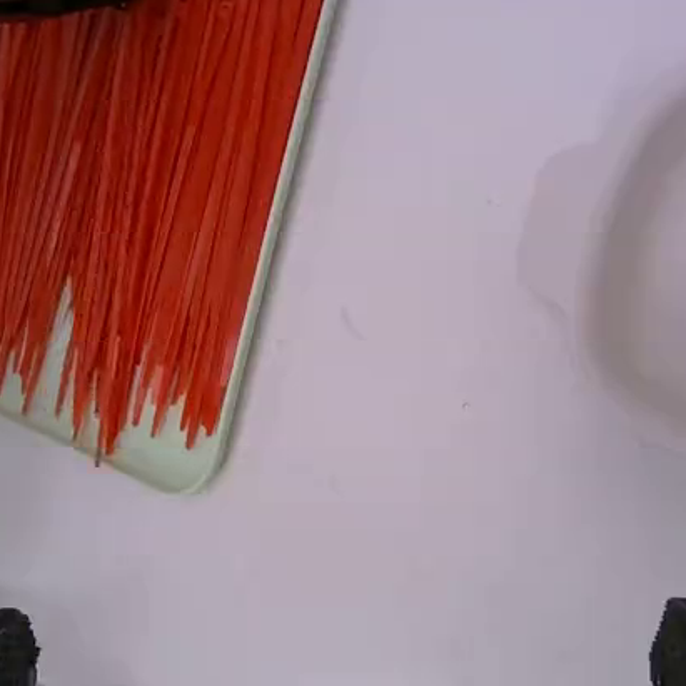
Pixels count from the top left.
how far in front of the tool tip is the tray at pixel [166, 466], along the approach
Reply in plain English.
The remaining forward travel before the fingers are even with the tray at pixel [166, 466] is 260 millimeters.
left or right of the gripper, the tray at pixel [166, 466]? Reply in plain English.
For alignment with the tray at pixel [166, 466], the direction of travel is left.
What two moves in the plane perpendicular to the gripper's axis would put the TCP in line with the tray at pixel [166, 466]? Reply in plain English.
In the end effector's frame, pointing the fingers straight at the tray at pixel [166, 466] calls for a shift of 106 millimeters to the left and 130 millimeters down.
